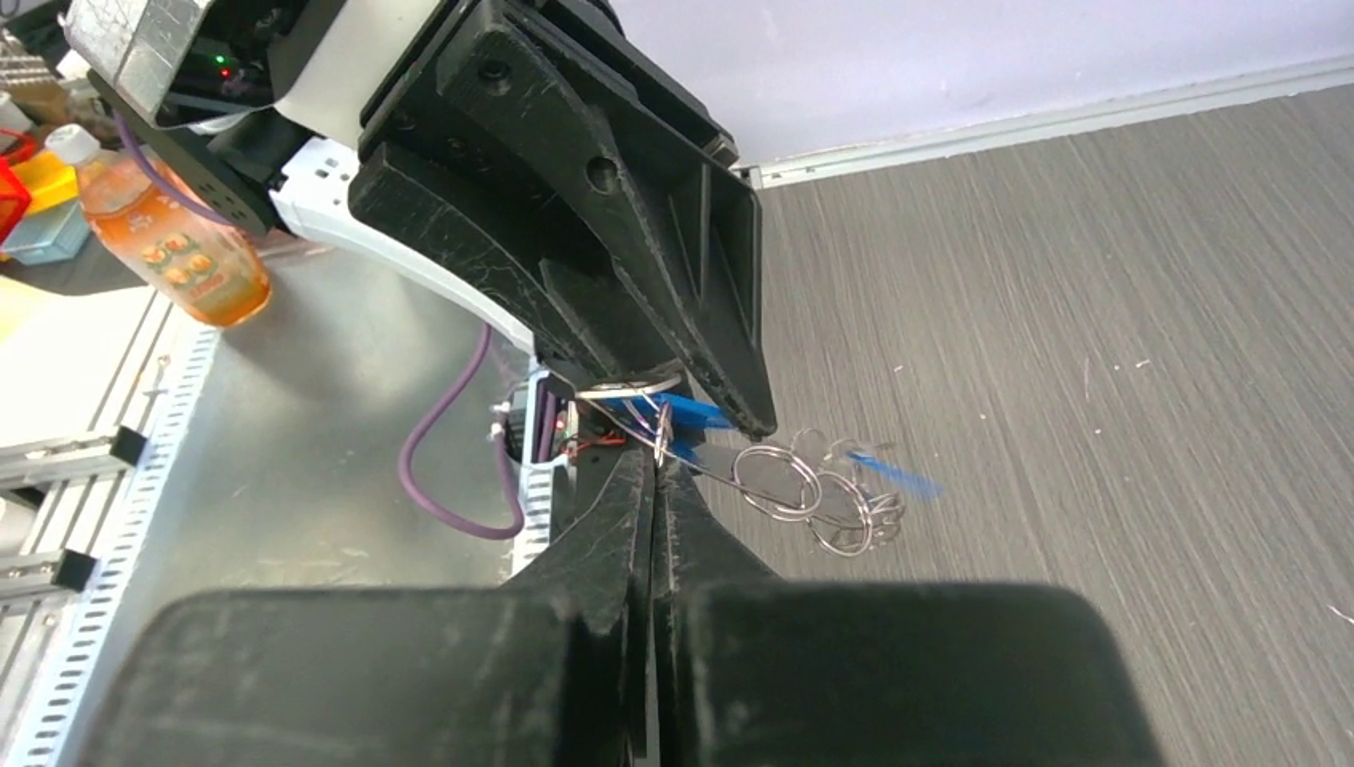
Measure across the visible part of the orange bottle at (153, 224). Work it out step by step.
Actual size ≈ 6.9 cm
Edges: (126, 262), (173, 199)
Apparent size = √((173 - 126)² + (262 - 199)²) = 79 px
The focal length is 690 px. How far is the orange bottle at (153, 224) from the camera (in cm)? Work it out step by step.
Depth = focal length × actual size / apparent size = 690 × 6.9 / 79 = 60.3 cm
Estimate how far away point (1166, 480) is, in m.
0.441
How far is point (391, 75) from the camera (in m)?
0.160
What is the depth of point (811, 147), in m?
0.725
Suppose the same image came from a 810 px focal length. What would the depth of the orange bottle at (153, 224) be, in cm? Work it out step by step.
Depth = focal length × actual size / apparent size = 810 × 6.9 / 79 = 70.7 cm
